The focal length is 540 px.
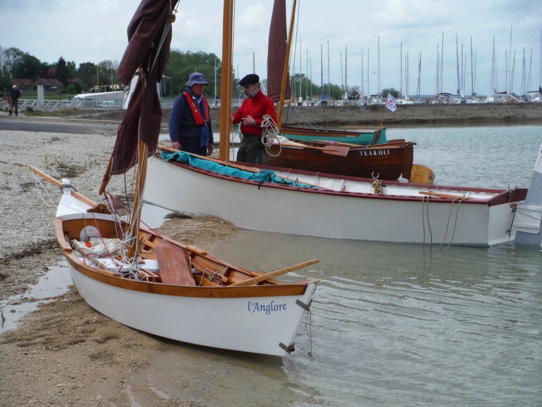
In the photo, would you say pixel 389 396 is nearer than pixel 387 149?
Yes

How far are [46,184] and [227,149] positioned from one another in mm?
3989

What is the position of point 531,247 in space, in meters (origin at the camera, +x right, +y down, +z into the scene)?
(3.86, 0.66, 8.01)

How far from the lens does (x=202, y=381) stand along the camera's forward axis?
410 cm

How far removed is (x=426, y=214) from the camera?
782 centimetres

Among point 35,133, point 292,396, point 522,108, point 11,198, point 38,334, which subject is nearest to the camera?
point 292,396

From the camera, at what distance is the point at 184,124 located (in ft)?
30.7

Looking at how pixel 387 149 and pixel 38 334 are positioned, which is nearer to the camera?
pixel 38 334

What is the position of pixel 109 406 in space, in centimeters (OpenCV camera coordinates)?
(-111, 139, 371)

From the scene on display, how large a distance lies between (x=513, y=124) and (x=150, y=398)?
189ft

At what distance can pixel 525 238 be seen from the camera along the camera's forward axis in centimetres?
804

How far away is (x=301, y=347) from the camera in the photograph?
4.80 metres

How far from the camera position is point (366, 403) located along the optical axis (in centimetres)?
399

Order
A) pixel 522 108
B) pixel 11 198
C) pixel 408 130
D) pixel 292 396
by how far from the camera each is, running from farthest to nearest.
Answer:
pixel 522 108 > pixel 408 130 > pixel 11 198 > pixel 292 396

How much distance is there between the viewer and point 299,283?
3898 millimetres

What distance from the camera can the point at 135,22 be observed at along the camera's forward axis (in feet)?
15.2

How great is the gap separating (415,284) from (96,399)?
4143 mm

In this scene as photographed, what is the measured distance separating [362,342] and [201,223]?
4819mm

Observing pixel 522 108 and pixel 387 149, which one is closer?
pixel 387 149

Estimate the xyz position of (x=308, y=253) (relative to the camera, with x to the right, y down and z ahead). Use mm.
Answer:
(546, 714, 7781)

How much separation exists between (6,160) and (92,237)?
668 centimetres

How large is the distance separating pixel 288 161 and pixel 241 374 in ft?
31.1

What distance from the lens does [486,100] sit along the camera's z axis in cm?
7562
